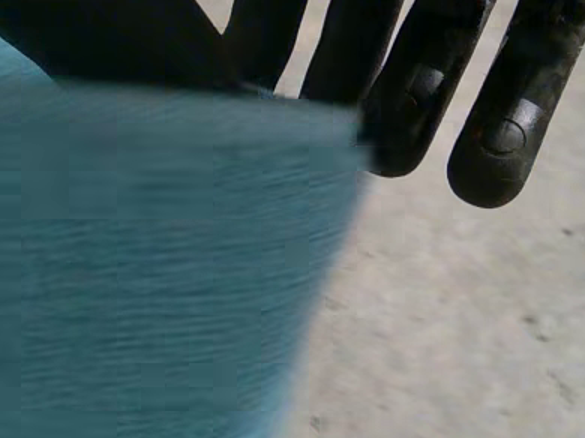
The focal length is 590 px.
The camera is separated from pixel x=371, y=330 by 60 cm.
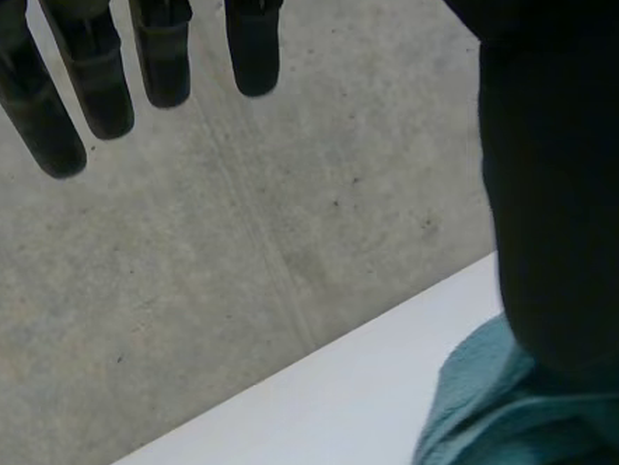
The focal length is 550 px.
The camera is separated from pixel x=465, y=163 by 76 cm.
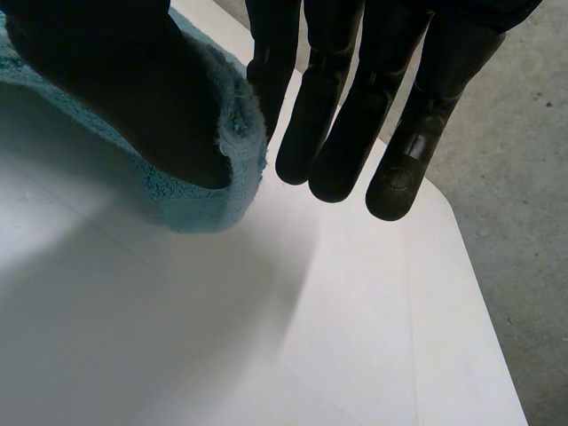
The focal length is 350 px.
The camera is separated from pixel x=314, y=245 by 26 cm.
